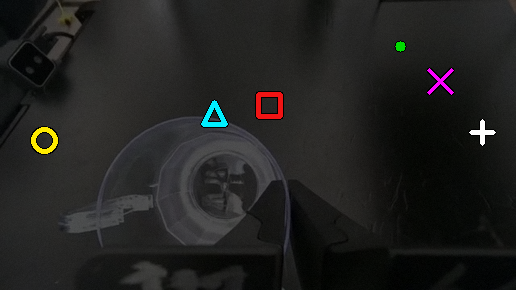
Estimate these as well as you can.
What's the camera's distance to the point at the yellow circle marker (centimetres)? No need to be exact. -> 30
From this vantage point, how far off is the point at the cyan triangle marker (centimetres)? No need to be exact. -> 29
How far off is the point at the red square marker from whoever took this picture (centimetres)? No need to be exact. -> 29
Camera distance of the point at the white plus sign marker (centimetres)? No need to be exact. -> 25
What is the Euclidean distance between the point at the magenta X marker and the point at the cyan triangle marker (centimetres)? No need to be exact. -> 25
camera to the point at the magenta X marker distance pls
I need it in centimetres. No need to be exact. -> 28
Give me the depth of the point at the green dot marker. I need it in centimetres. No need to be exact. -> 31
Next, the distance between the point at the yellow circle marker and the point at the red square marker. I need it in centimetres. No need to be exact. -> 26
